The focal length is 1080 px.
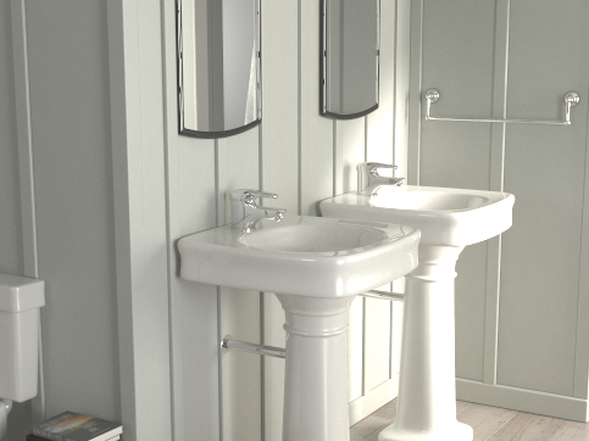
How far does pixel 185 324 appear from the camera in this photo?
3.09m

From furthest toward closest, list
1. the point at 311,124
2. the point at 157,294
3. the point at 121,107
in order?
the point at 311,124, the point at 157,294, the point at 121,107

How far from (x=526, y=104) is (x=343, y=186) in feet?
2.57

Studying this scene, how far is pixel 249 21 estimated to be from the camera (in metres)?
3.22

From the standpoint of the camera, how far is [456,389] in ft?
14.3

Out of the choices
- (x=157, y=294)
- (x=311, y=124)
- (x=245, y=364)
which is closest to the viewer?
(x=157, y=294)

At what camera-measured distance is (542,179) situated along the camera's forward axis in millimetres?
4073

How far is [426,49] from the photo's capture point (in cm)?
423

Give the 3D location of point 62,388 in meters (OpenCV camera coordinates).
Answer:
(-0.66, 0.48, 3.05)

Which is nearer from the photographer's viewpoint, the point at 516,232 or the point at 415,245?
the point at 415,245

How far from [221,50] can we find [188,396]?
3.31 feet

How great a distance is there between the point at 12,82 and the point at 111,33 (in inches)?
15.3

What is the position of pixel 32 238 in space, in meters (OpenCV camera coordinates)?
(-0.74, 0.05, 3.01)

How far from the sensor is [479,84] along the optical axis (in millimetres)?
4143

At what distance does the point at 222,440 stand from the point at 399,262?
0.82m

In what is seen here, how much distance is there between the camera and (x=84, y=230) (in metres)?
2.92

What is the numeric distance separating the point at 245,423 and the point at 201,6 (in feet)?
4.31

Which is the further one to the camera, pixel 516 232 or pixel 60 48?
pixel 516 232

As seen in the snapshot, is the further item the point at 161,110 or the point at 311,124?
the point at 311,124

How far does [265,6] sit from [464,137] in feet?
4.01

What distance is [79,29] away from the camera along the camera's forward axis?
282 cm

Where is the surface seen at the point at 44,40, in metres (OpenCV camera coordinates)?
(-0.67, -0.48, 2.89)

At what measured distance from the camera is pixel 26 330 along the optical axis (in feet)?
9.76
